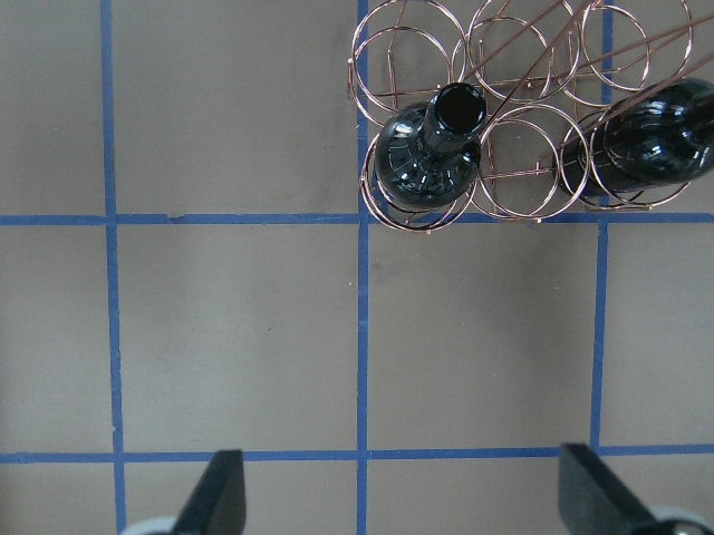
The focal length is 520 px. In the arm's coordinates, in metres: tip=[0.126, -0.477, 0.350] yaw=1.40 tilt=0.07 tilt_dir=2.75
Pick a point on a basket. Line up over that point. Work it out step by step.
Basket: pixel (519, 68)
Spot straight below the gripper: (367, 316)
Offset right in the picture: about 0.151 m
Offset up in the picture: about 0.239 m
Picture right, in the arm's axes = (cos(yaw), sin(yaw)) = (cos(1.40), sin(1.40)) = (0.170, 0.985)
Picture up, in the arm's axes = (-sin(yaw), cos(yaw)) = (-0.985, 0.170)
Move = offset right * picture right + offset up * picture up = 0.151 * (0.170, 0.985) + 0.239 * (-0.985, 0.170) = (-0.210, 0.189) m
Target = tip + move = (0.126, -0.477) + (-0.210, 0.189) = (-0.084, -0.288) m
Length of the move = sqrt((-0.210)^2 + 0.189^2) = 0.283 m
Lined up to begin with (within 0.02 m)? 0.283 >= 0.02, so no
